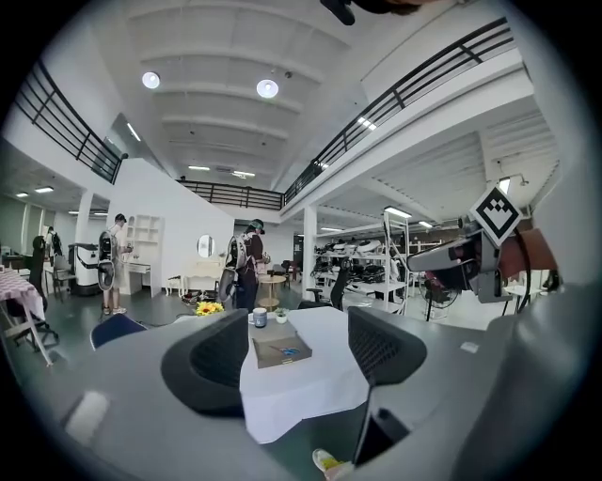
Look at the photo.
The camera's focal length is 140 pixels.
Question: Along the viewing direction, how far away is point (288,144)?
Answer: 18.7 ft

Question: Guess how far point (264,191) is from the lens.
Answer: 18.4 ft

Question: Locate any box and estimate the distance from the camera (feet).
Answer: (267,359), 1.5 ft

